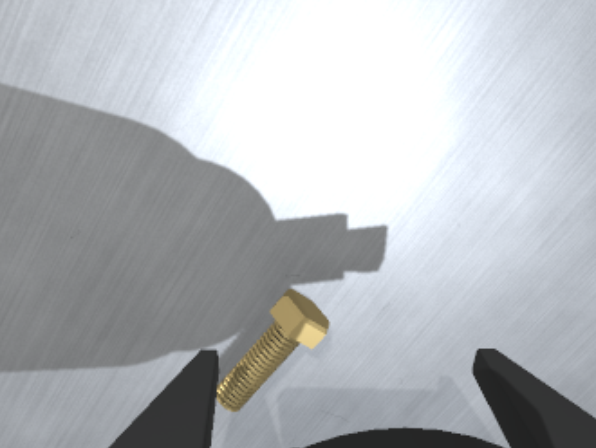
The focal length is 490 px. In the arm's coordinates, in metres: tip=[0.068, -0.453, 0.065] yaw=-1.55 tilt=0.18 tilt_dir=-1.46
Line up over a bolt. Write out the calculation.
Bolt: pixel (273, 347)
Where the gripper would land: (307, 282)
Error right in the image ≈ -0.015 m
Error up in the image ≈ -0.016 m
Image right, in the arm's axes = (cos(yaw), sin(yaw)) = (cos(-1.55), sin(-1.55)) = (0.021, -1.000)
Image up, in the arm's axes = (-sin(yaw), cos(yaw)) = (1.000, 0.021)
Move = error right · image right + error up · image up = -0.015 · (0.021, -1.000) + (-0.016) · (1.000, 0.021) = (-0.016, 0.015) m
Goal = tip + move = (0.068, -0.453) + (-0.016, 0.015) = (0.052, -0.438) m
Length of the move = √((-0.016)² + 0.015²) = 0.022 m
Lined up already (within 0.02 m)? 0.022 ≥ 0.02, so no
